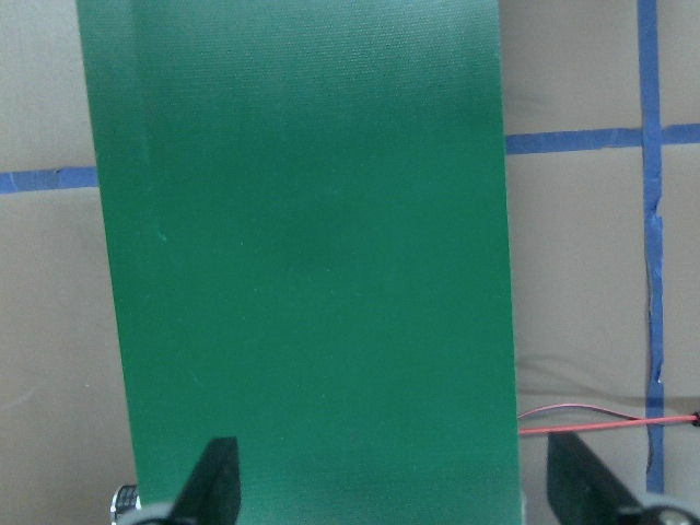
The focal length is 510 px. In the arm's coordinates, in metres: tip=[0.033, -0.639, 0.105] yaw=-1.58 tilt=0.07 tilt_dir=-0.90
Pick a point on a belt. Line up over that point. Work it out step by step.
Belt: at (305, 219)
Where the gripper would land: (378, 409)
Error right in the image ~ -0.025 m
Error up in the image ~ 0.074 m
Image right, in the arm's axes = (cos(yaw), sin(yaw)) = (cos(-1.58), sin(-1.58)) = (-0.009, -1.000)
Image up, in the arm's axes = (-sin(yaw), cos(yaw)) = (1.000, -0.009)
Move = error right * image right + error up * image up = -0.025 * (-0.009, -1.000) + 0.074 * (1.000, -0.009) = (0.074, 0.024) m
Goal = tip + move = (0.033, -0.639) + (0.074, 0.024) = (0.107, -0.615) m
Distance to move = sqrt(0.074**2 + 0.024**2) = 0.078 m
Already lined up (within 0.02 m)? 0.078 >= 0.02, so no
